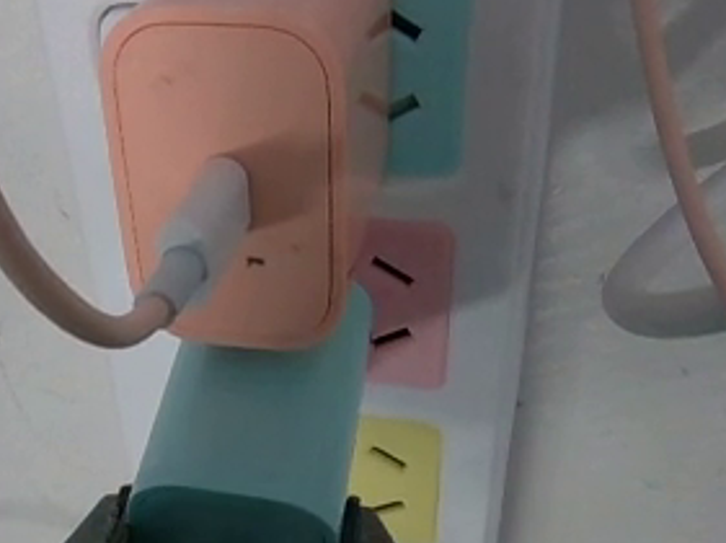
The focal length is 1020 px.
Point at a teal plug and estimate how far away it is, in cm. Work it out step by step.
Location: (238, 487)
Edge pixels: (149, 449), (346, 478)
Size in pixels = sqrt((346 - 149)^2 + (478 - 449)^2) = 199 px
Physical size: about 2.6 cm
Distance = focal length * physical size / size in pixels = 1020 * 2.6 / 199 = 13.3 cm
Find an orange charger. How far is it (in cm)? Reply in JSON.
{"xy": [257, 55], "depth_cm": 10.4}
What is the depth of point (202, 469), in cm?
12.6
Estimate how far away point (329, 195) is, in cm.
11.3
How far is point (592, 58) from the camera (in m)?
0.17
